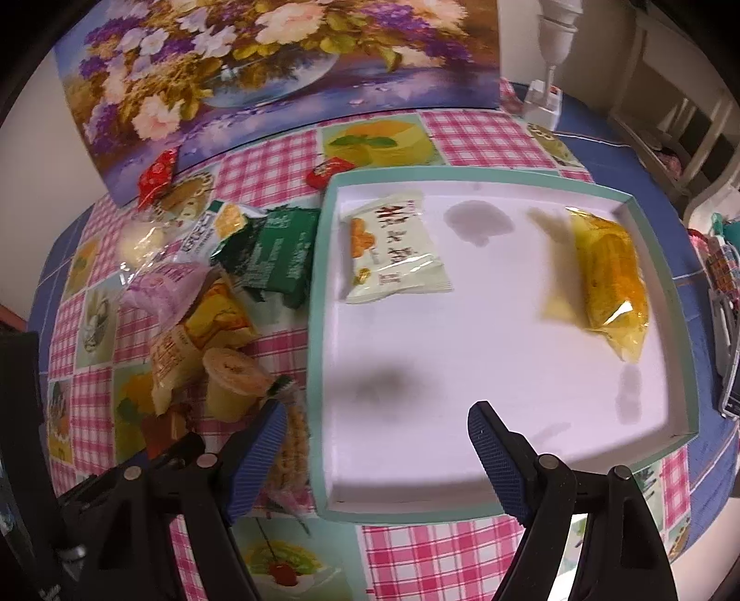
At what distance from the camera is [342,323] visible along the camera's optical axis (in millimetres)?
186

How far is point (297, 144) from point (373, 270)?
21.2 cm

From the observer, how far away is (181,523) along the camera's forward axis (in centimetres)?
14.6

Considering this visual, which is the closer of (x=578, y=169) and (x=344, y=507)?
(x=344, y=507)

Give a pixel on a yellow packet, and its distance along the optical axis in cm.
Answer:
[611,278], 13.9 cm

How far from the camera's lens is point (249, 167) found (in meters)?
0.26

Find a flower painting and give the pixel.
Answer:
(278, 70)

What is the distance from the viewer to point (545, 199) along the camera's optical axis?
0.20m

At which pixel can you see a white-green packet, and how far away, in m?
[213, 227], 0.201 m

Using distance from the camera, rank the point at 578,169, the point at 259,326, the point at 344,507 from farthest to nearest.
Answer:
the point at 578,169, the point at 259,326, the point at 344,507

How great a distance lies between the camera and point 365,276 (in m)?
0.17

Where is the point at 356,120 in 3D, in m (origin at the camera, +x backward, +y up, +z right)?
(-0.273, 0.243, -0.022)

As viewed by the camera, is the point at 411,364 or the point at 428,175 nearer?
the point at 411,364

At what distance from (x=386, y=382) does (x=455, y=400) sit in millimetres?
44

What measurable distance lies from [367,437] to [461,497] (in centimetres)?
6.9

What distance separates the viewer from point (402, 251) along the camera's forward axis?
178mm

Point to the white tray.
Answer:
(463,506)

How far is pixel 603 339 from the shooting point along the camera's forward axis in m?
0.16

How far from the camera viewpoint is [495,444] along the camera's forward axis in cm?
8.4

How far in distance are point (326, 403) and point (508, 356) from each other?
0.12 meters

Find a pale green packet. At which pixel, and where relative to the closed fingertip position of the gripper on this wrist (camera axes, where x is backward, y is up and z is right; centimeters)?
[393, 250], offset (-5.0, 8.5, 1.1)

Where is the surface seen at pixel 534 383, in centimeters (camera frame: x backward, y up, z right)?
(-15.9, -3.7, 10.3)
